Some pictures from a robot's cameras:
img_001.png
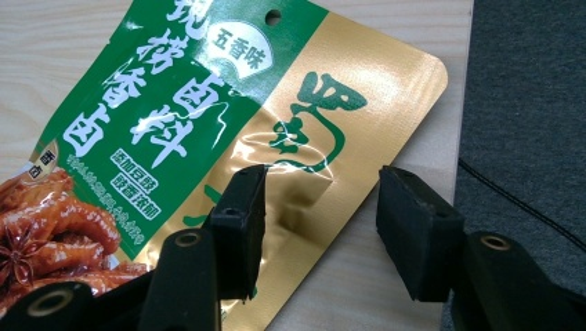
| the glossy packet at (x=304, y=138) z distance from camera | 121mm |
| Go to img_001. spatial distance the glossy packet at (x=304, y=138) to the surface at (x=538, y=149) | 893mm |
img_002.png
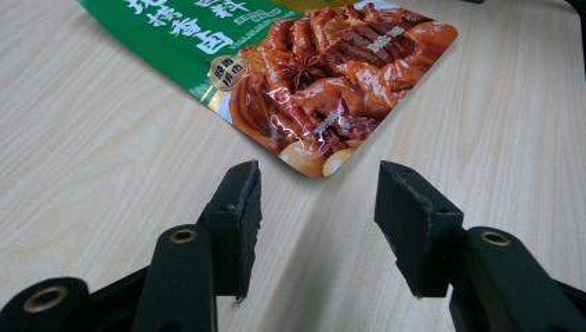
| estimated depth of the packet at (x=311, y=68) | 181mm |
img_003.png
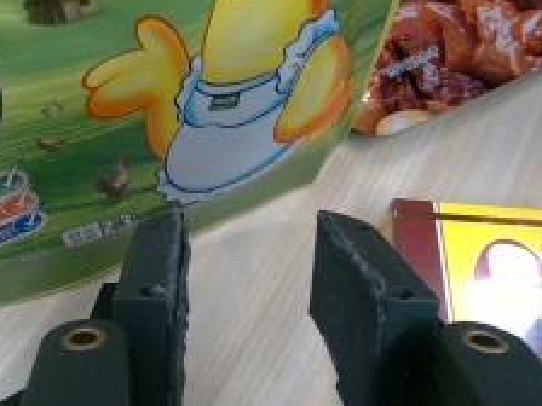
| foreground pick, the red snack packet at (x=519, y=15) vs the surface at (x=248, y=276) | the surface at (x=248, y=276) |
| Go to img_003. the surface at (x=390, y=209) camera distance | 150mm |
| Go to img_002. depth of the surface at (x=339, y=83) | 177mm |
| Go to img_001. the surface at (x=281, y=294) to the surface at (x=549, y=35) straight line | 1075mm |
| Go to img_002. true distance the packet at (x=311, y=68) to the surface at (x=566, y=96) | 161mm |
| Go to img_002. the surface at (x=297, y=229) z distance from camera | 144mm |
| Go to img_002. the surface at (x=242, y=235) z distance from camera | 74mm |
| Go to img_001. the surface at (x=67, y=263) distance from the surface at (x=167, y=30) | 119mm |
